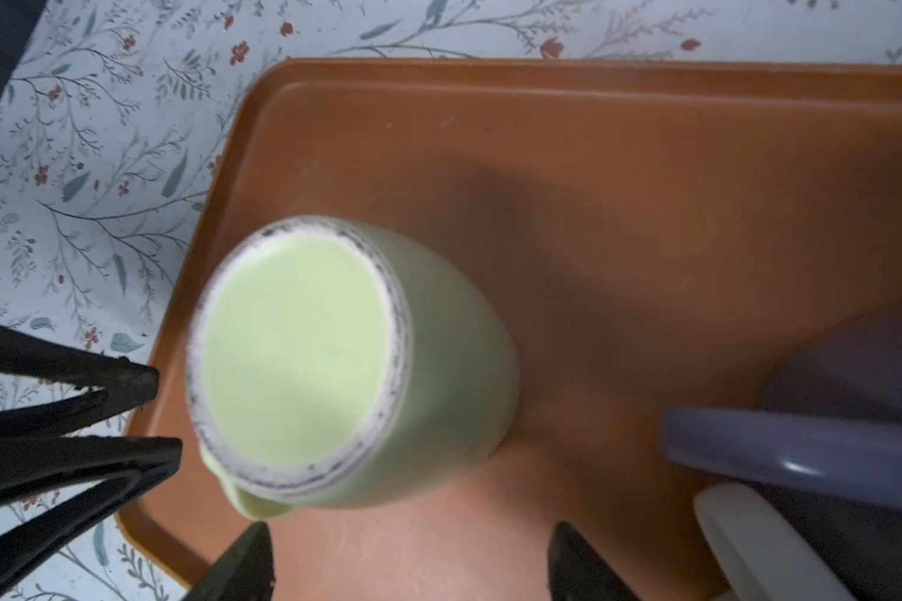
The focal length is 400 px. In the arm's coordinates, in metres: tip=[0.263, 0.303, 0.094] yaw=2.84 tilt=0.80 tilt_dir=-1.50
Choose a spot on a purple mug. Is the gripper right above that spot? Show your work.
Purple mug: at (848, 456)
Spot straight below the gripper: (472, 496)
Error right in the image ≈ 0.091 m
Error up in the image ≈ 0.019 m
Image right, in the arm's axes = (cos(yaw), sin(yaw)) = (cos(2.84), sin(2.84)) = (-0.955, 0.297)
Image up, in the arm's axes = (-sin(yaw), cos(yaw)) = (-0.297, -0.955)
Move = error right × image right + error up × image up = 0.091 × (-0.955, 0.297) + 0.019 × (-0.297, -0.955) = (-0.093, 0.009) m
Goal = tip + move = (0.263, 0.303) + (-0.093, 0.009) = (0.170, 0.312) m
Length of the move = √((-0.093)² + 0.009²) = 0.093 m
Lined up (within 0.02 m)? 0.093 ≥ 0.02, so no
